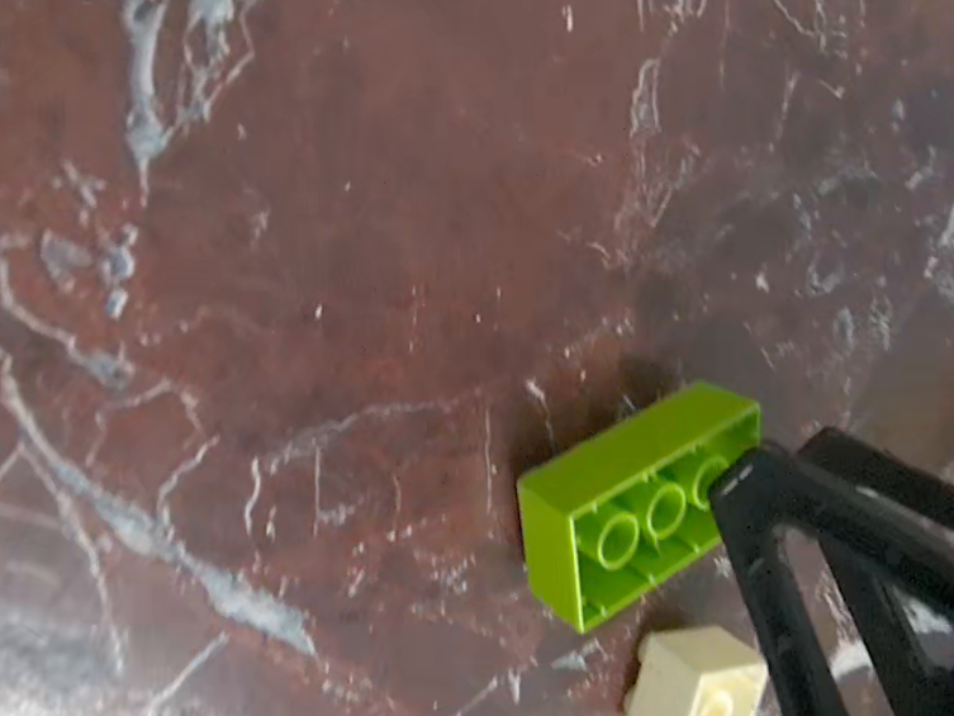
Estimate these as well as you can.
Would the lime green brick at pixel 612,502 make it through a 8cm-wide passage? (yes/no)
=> yes
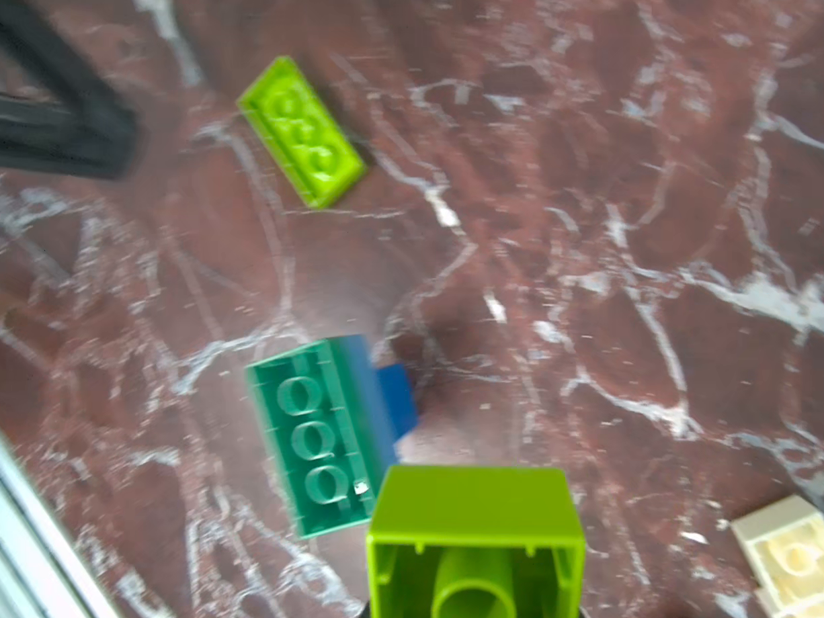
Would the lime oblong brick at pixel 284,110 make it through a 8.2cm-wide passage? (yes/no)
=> yes
